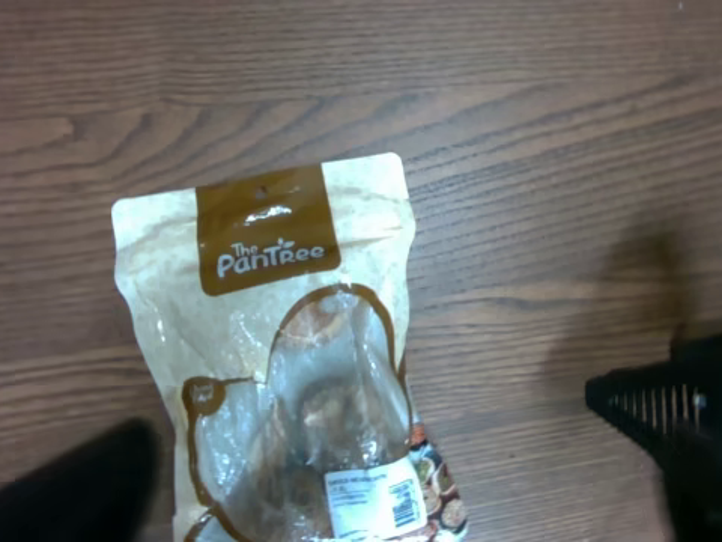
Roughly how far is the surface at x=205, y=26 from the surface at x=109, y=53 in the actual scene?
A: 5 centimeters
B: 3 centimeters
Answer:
A
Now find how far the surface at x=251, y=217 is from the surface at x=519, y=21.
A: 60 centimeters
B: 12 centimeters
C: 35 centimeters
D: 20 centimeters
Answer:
D
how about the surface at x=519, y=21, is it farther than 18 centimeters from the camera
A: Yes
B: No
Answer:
A
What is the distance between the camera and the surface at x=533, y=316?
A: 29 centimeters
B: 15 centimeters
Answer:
A
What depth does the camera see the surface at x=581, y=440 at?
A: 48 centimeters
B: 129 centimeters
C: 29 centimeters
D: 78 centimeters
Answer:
C
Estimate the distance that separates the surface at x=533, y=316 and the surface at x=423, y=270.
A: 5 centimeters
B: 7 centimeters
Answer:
B
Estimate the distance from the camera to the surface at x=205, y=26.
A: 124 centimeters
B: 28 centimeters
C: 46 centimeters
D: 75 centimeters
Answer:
B
